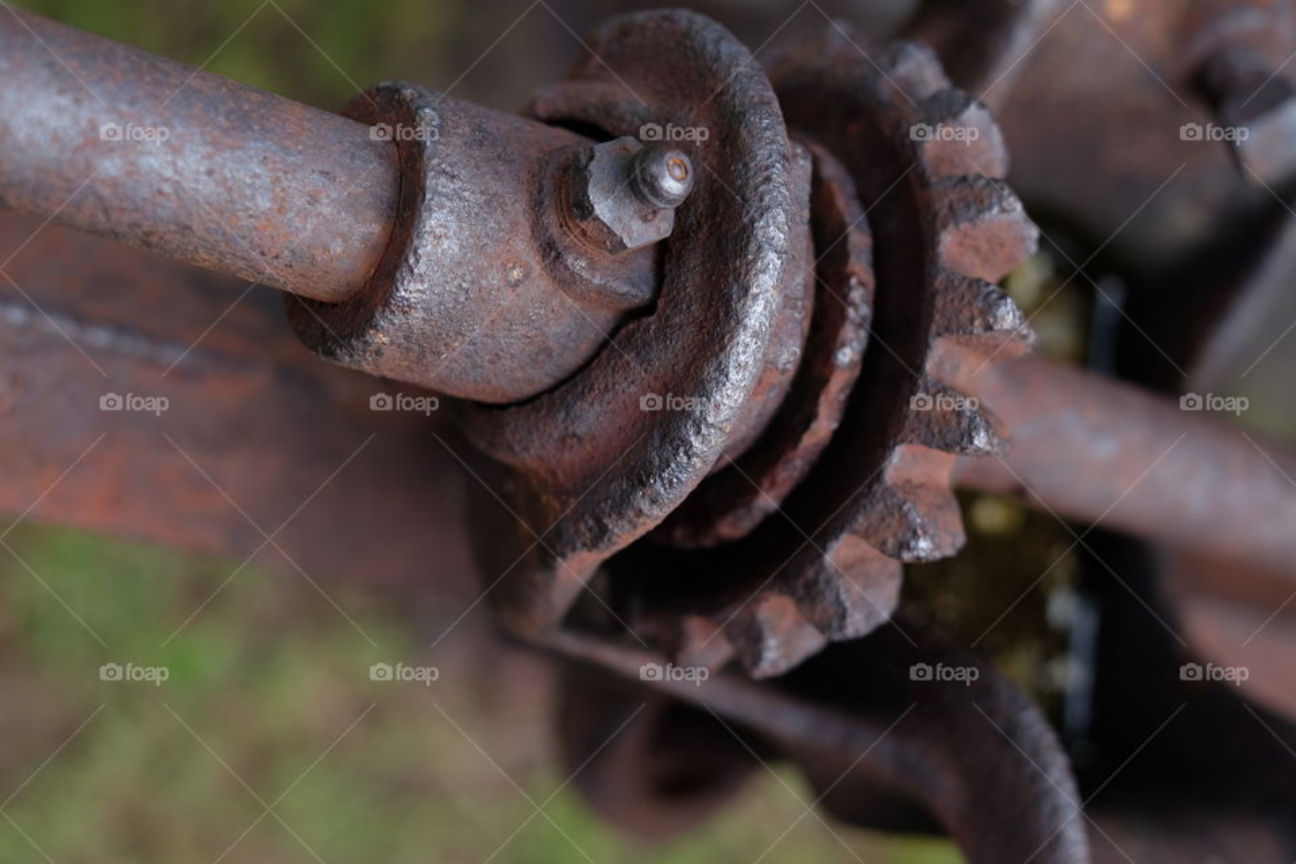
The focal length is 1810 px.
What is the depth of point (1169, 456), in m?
0.324
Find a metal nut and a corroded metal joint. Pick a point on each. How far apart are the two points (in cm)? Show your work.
Metal nut: at (627, 193), depth ≈ 23.8 cm
Corroded metal joint: at (466, 261), depth ≈ 23.5 cm
Difference in the image plane ≈ 2.3 cm
Depth difference = 23.8 - 23.5 = 0.3 cm
Distance = √(difference in the image plane² + depth difference²) = √(2.3² + 0.3²) = 2.3 cm
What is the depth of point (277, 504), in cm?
33.5
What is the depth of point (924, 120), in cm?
27.5
